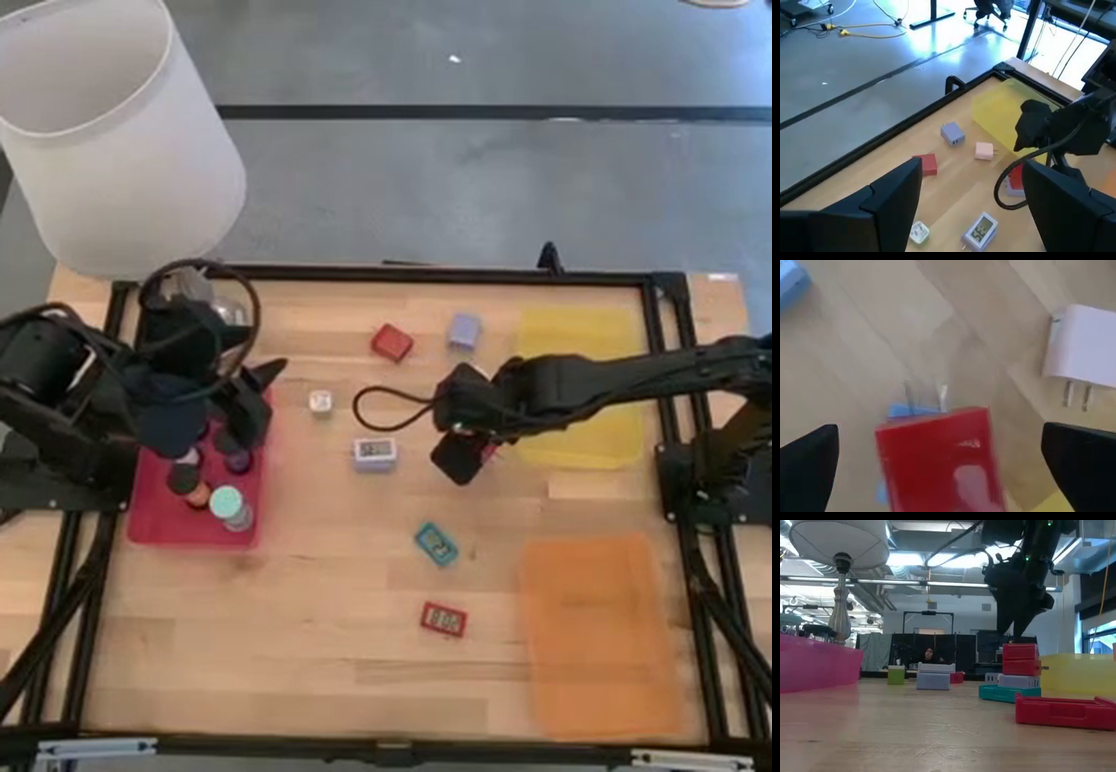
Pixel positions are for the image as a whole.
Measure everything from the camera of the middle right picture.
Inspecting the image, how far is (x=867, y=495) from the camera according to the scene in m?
0.200

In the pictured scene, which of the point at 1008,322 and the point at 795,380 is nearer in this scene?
the point at 795,380

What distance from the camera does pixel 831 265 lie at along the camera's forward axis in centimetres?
20.0

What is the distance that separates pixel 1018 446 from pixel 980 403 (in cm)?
3.6

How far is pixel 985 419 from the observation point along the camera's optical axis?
0.130 m

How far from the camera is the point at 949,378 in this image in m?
0.210

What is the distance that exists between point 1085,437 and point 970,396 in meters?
0.124

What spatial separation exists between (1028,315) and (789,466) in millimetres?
183

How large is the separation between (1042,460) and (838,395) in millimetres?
136

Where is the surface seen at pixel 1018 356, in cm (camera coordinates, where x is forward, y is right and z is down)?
(21.7, 4.4, -1.9)

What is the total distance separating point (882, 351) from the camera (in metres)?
0.204

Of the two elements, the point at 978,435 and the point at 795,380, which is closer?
the point at 978,435

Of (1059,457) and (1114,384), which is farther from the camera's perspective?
(1114,384)

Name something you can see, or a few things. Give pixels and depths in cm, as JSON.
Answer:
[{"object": "lavender charger", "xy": [1091, 346], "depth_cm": 19.6}, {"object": "red plug block", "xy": [944, 481], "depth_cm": 12.7}]

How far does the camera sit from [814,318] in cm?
19.7

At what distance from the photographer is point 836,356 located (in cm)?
19.9

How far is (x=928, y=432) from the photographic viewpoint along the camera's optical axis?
12.7 centimetres

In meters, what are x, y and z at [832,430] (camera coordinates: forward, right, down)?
(0.100, -0.036, 0.014)
